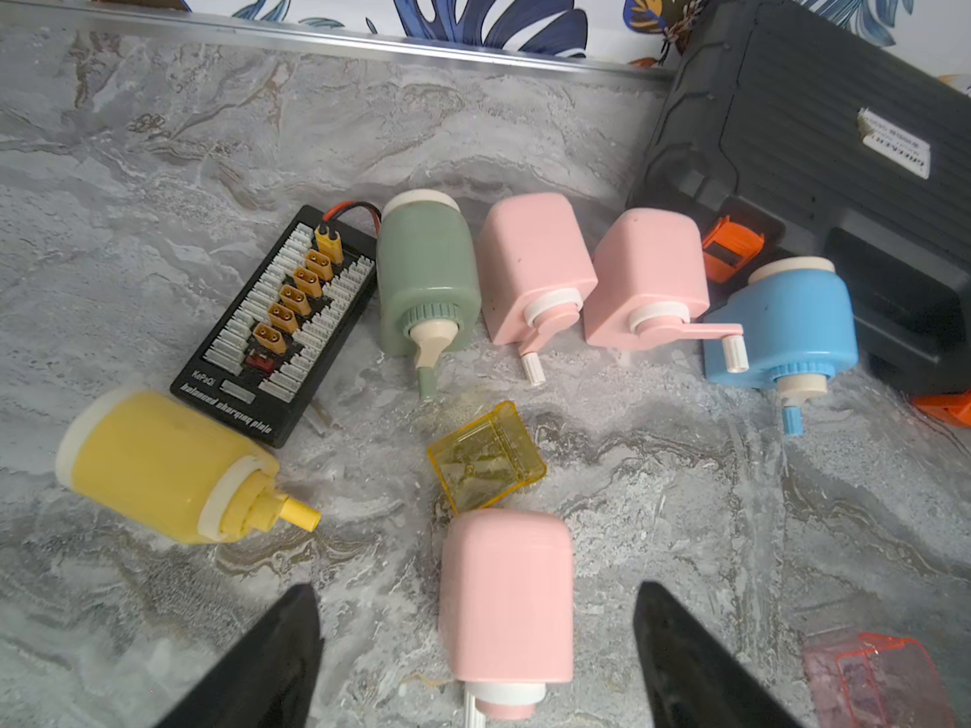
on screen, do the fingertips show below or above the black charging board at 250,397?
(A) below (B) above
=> A
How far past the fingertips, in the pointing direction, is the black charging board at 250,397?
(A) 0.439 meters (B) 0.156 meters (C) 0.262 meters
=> B
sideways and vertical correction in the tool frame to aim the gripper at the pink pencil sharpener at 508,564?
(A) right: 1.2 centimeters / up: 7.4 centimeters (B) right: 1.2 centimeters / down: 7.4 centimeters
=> B
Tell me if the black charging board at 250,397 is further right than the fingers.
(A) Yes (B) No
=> B
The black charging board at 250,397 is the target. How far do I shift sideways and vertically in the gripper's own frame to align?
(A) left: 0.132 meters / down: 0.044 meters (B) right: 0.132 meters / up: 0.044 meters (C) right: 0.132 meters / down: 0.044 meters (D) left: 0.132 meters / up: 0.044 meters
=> A
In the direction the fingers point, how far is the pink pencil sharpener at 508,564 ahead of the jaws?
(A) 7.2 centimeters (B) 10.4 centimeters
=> A
